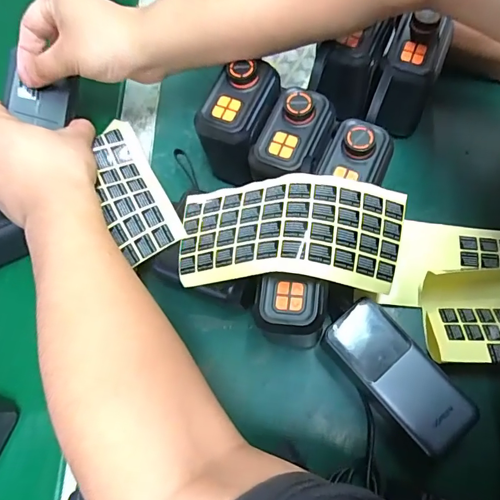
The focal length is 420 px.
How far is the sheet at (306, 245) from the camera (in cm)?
33.2
